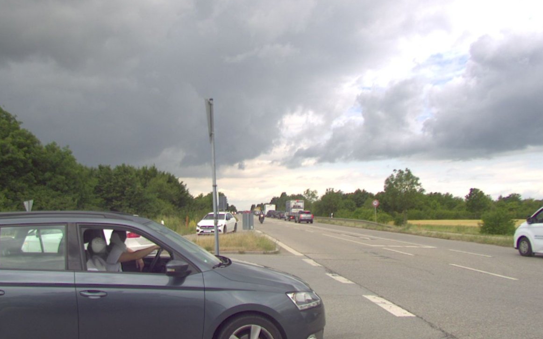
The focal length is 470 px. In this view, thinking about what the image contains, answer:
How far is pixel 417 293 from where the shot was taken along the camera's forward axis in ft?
28.3

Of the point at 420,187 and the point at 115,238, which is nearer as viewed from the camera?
the point at 115,238

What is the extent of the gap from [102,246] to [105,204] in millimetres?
40292

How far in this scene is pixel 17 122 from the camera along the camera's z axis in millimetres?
35886

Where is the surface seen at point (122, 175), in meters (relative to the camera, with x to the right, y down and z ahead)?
(-14.03, 0.51, 42.61)

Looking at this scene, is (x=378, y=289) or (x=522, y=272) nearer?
(x=378, y=289)

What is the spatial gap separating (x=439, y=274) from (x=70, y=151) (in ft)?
108

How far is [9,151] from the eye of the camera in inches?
1251

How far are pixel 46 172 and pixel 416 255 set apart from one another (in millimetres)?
30191

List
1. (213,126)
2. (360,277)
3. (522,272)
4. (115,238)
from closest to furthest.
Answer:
(115,238) → (213,126) → (360,277) → (522,272)

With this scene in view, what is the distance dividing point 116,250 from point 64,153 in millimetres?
35970

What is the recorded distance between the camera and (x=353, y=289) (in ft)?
29.5

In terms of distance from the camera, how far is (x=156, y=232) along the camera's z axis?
12.8 feet

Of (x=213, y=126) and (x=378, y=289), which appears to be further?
(x=378, y=289)

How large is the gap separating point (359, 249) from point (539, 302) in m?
11.3

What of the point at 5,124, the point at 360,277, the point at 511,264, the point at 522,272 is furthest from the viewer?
the point at 5,124

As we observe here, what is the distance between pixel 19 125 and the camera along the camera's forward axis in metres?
35.3

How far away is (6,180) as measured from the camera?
106ft

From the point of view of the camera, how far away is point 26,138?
34433 millimetres

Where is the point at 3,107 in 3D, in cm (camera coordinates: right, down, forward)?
(-2090, -478, 3436)

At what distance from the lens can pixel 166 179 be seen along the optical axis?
159 ft

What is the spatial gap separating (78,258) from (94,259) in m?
0.29

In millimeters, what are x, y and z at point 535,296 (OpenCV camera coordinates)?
(4614, 2210, 8839)
